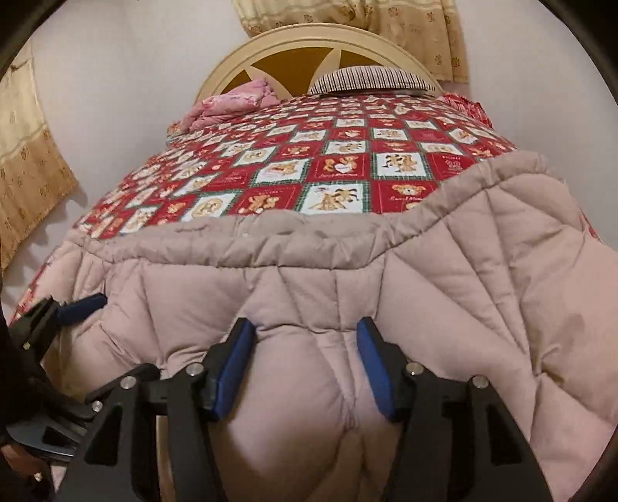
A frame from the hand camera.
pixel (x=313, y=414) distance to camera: 0.080 m
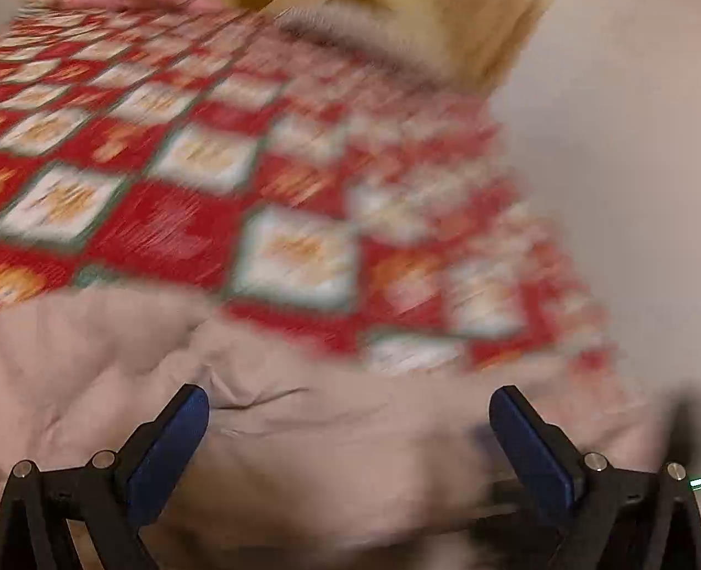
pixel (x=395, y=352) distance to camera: 0.231 m
